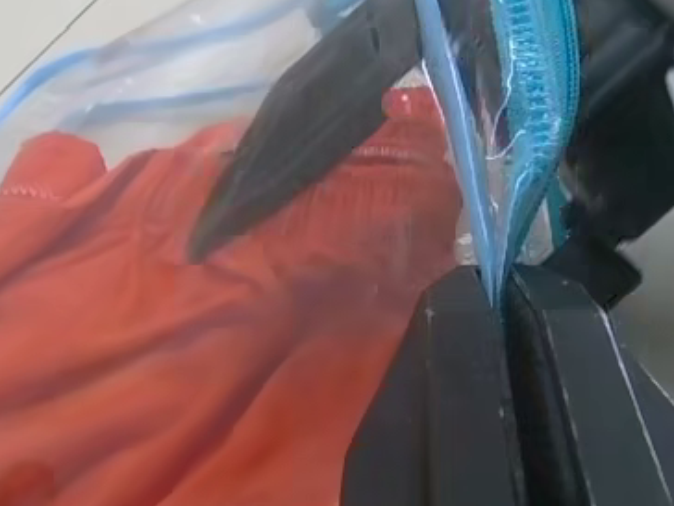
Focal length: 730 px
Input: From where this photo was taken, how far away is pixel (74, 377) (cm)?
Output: 18.4
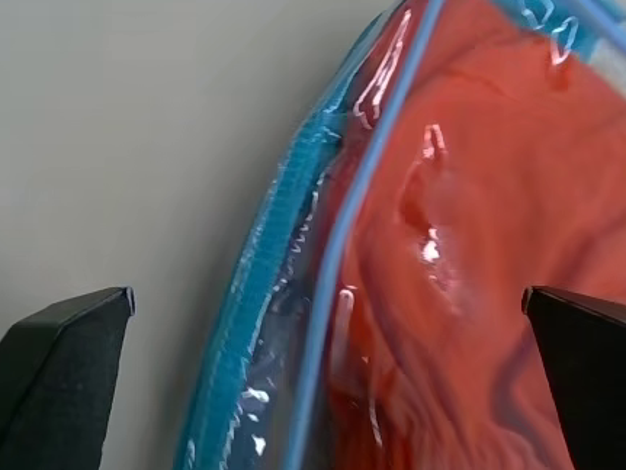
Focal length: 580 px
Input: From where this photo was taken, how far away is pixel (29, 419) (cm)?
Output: 6.1
